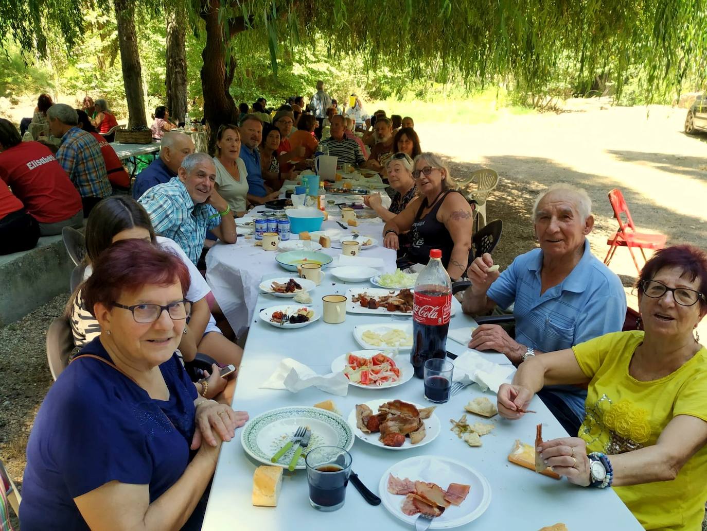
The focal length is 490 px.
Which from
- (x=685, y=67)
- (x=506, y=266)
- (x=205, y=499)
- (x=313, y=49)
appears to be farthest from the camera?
(x=506, y=266)

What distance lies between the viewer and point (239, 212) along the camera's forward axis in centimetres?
473

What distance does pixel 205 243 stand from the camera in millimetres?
3895

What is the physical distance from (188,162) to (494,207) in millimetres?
7267

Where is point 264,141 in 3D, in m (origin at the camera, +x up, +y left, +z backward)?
(1.84, 1.32, -7.35)

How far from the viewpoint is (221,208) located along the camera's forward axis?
3.70 metres

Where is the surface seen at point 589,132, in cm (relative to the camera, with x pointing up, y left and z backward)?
(581, -1031, -2155)

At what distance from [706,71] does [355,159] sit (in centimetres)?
591

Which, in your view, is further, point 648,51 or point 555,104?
point 555,104

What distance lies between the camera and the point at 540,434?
1.42 metres

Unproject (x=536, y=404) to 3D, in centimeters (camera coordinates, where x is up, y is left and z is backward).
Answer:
(-48, -64, -172)

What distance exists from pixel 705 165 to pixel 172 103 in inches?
552

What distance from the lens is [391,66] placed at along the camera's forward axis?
5965mm

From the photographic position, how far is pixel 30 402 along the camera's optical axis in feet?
11.1

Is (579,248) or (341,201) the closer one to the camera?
(579,248)

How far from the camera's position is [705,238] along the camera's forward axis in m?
7.71

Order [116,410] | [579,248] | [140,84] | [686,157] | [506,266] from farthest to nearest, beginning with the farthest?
[686,157]
[140,84]
[506,266]
[579,248]
[116,410]

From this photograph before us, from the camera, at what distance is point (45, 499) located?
128 centimetres

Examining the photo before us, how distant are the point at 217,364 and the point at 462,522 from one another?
174 cm

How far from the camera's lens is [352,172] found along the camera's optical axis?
7.40 meters

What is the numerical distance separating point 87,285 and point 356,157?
23.5ft

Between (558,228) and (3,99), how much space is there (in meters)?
30.6

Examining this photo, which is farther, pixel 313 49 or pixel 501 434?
pixel 313 49
